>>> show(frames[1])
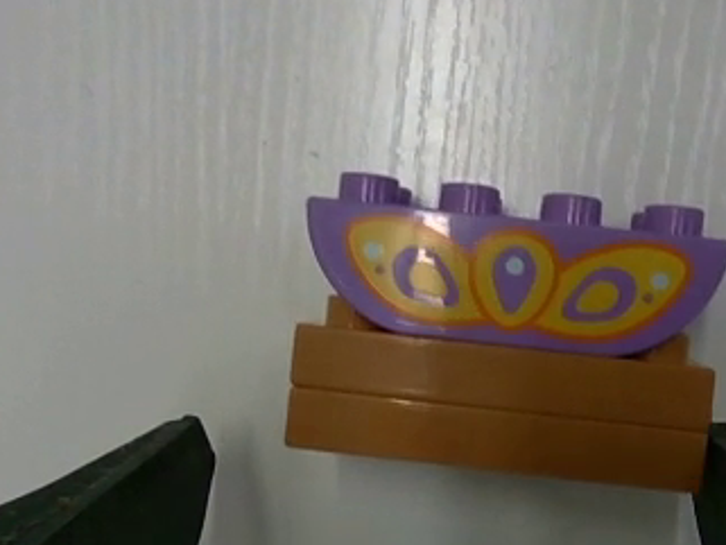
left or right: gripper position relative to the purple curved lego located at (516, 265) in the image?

Left

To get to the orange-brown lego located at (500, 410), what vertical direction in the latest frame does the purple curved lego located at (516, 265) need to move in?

Down

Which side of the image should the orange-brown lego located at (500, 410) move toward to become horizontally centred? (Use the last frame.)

Left

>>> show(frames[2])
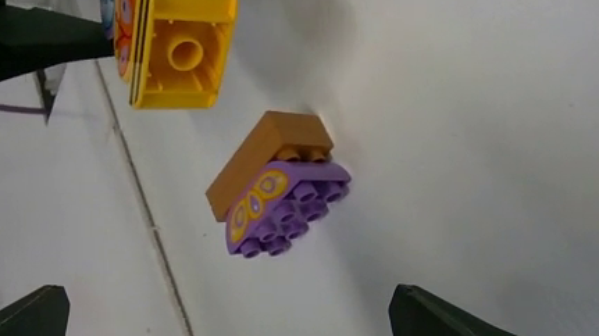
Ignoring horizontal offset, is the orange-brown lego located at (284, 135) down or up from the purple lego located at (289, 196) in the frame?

Up

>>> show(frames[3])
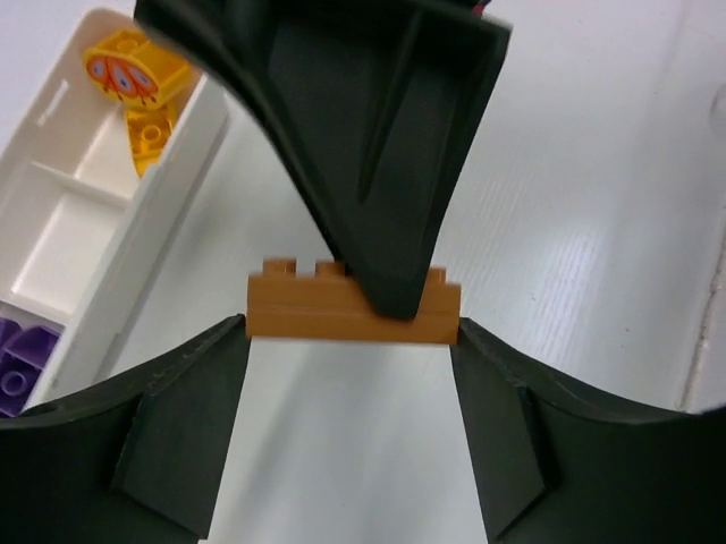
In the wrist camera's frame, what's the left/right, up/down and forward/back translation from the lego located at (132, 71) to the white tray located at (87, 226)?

Left by 50 mm, down by 98 mm, forward by 33 mm

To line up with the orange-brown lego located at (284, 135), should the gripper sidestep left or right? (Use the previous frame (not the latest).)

Right

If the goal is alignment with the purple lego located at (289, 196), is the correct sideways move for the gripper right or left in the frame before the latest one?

Right

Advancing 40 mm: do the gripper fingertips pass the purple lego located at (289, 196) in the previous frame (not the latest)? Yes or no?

No

